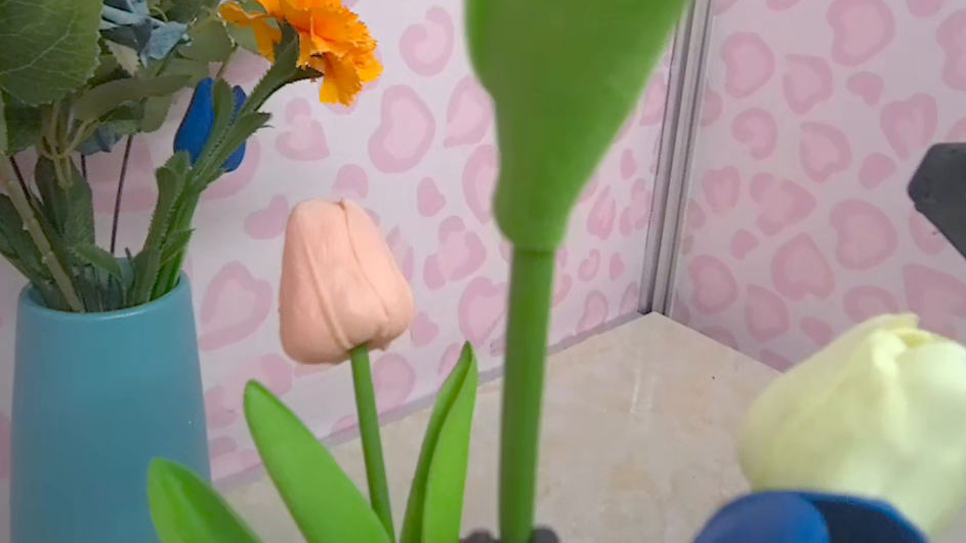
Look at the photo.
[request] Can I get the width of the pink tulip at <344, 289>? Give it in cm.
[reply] ~3.2 cm.
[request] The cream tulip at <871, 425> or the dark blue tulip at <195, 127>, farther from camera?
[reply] The dark blue tulip.
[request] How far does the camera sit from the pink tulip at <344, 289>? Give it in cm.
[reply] ~17.3 cm.
